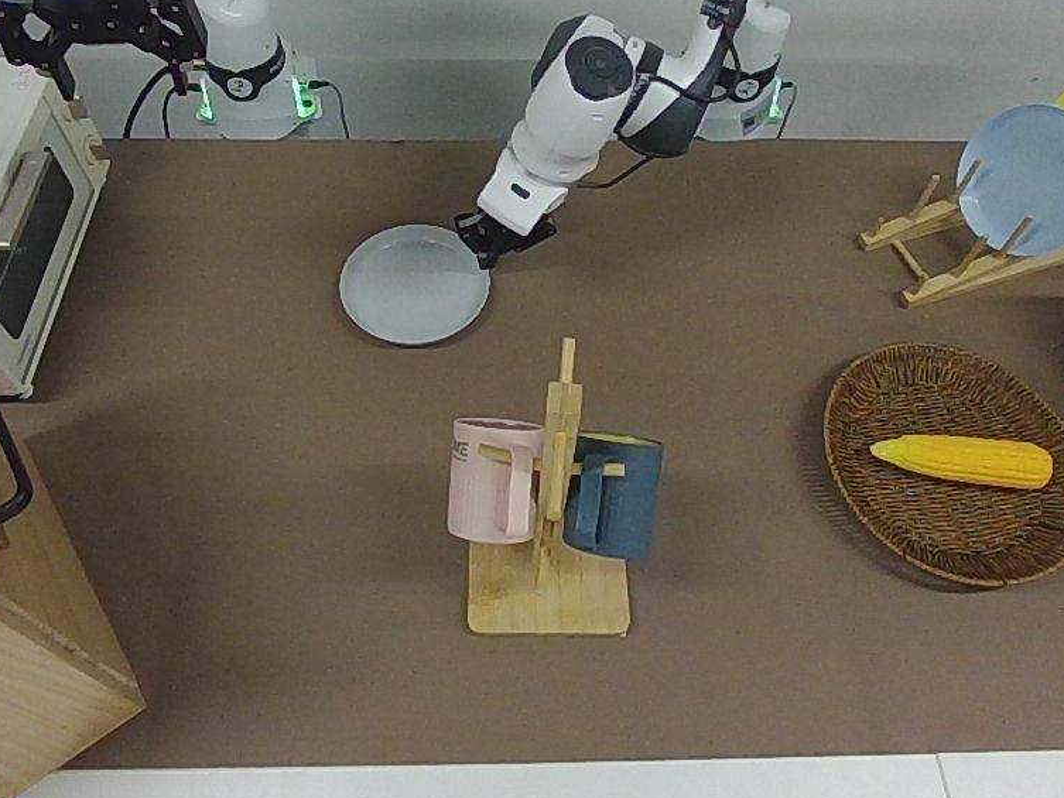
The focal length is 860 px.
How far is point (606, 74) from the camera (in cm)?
80.6
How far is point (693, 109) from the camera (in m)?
0.88
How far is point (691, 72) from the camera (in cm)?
88.4
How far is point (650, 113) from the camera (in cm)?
88.7
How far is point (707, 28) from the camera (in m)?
0.87
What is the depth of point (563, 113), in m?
0.82
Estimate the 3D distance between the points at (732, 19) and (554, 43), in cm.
17.9
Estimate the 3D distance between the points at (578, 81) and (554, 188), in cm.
13.4
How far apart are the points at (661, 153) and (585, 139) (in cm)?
11.9
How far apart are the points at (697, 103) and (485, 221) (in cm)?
26.7
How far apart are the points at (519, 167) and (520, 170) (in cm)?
0.3
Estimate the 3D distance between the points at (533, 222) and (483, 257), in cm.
19.6
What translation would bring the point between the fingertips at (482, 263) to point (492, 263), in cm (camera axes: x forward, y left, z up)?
-1.8, -1.3, -0.1
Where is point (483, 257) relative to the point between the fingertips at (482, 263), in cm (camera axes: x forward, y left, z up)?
-2.4, -0.2, 0.6
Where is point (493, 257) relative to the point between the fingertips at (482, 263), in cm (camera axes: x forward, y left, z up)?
-2.6, -1.5, 0.6
